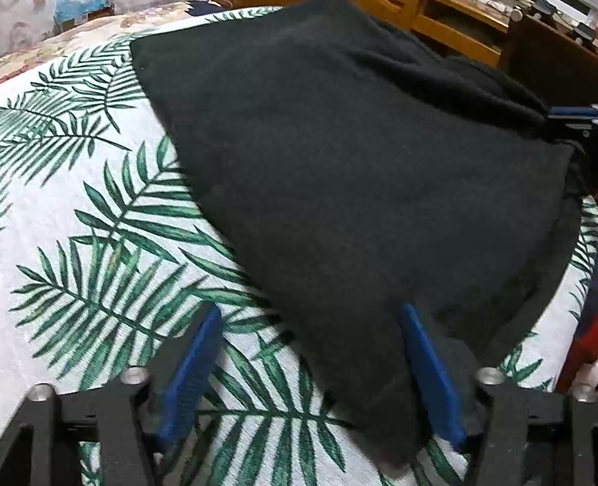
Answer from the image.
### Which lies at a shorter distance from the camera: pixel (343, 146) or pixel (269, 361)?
Pixel (269, 361).

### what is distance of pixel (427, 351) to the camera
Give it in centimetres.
9.0 cm.

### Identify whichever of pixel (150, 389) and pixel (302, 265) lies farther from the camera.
Pixel (302, 265).

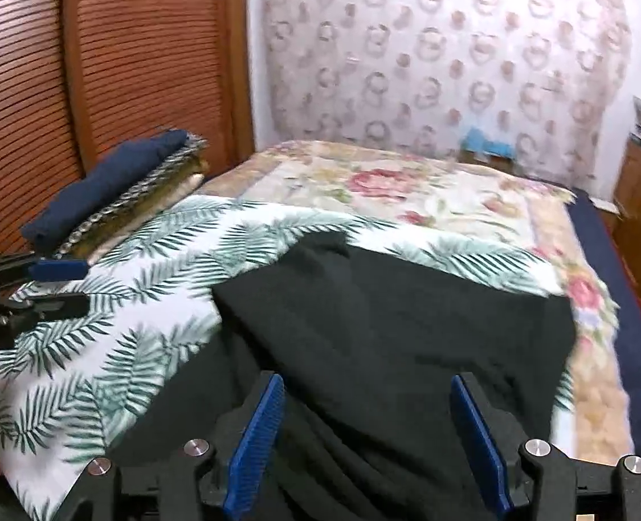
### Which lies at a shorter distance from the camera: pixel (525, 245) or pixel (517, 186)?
Pixel (525, 245).

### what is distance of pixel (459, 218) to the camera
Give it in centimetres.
105.5 cm.

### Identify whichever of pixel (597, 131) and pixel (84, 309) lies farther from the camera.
Pixel (597, 131).

